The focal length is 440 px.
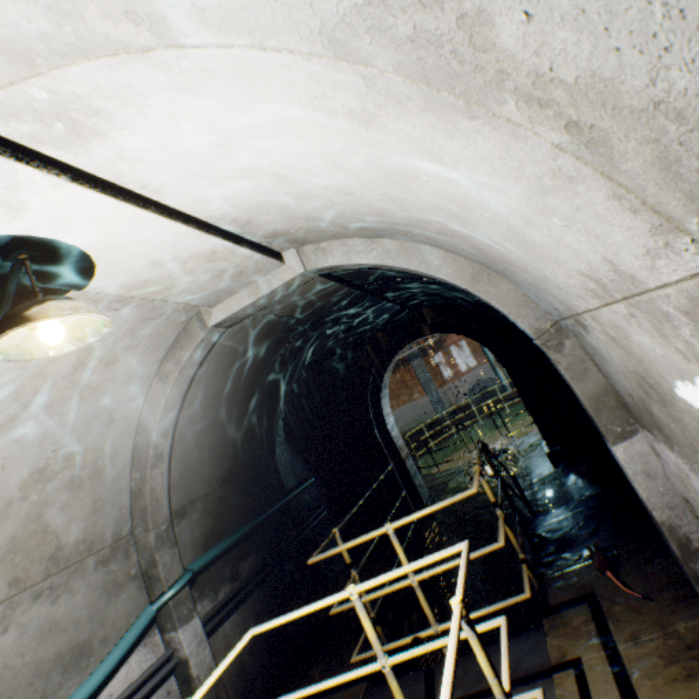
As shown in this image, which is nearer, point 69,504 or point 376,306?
point 69,504

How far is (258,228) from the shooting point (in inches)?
128

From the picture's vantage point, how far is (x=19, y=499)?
11.6ft

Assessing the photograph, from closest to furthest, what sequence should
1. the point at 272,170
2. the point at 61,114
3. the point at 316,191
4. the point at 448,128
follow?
the point at 448,128 < the point at 61,114 < the point at 272,170 < the point at 316,191

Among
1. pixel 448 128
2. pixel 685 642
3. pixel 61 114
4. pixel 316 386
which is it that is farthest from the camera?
pixel 316 386

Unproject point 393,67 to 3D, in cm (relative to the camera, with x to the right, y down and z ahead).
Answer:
(11, -70, 104)

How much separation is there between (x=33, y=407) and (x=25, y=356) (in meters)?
1.45

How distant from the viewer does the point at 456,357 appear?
25.0 meters

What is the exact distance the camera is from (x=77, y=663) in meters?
3.72

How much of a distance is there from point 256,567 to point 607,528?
13.5 feet

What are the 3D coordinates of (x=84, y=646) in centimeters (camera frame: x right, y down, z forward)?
(-208, 233, 381)

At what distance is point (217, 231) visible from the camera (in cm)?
301

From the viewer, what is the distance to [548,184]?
1181 millimetres

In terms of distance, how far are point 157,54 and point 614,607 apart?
461 cm

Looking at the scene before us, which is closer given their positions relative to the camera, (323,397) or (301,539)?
(301,539)

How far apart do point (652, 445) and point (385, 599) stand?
4.27 metres

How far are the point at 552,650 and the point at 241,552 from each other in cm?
370

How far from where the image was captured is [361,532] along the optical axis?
9655 millimetres

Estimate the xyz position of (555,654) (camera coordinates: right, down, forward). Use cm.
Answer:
(159, 232, 343)

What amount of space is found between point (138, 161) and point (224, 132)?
523 mm

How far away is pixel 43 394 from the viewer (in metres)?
3.43

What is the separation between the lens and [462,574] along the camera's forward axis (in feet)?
8.33

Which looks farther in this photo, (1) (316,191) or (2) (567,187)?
(1) (316,191)
